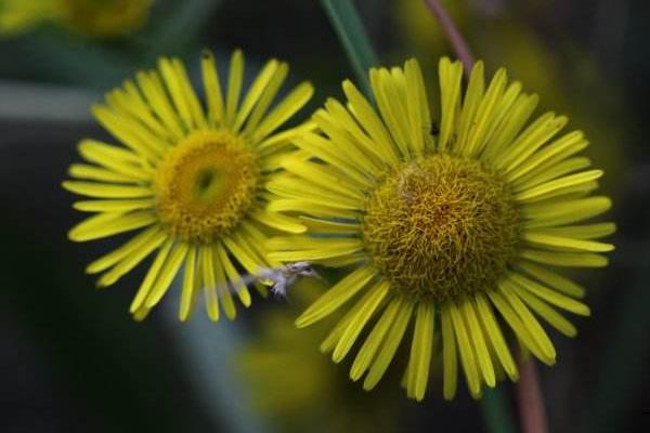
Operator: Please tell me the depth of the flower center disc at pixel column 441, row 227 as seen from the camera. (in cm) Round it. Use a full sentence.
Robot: From the lens, the flower center disc at pixel column 441, row 227 is about 12 cm away.
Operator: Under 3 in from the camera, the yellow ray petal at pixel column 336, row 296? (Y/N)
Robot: N
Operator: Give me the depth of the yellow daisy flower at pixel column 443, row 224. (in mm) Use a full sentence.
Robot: The yellow daisy flower at pixel column 443, row 224 has a depth from the camera of 121 mm.
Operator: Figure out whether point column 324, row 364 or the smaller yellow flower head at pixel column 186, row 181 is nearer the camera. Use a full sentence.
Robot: Checking the smaller yellow flower head at pixel column 186, row 181 against point column 324, row 364, the one with less depth is the smaller yellow flower head at pixel column 186, row 181.
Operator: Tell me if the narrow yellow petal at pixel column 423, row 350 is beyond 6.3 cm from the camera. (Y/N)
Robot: Y
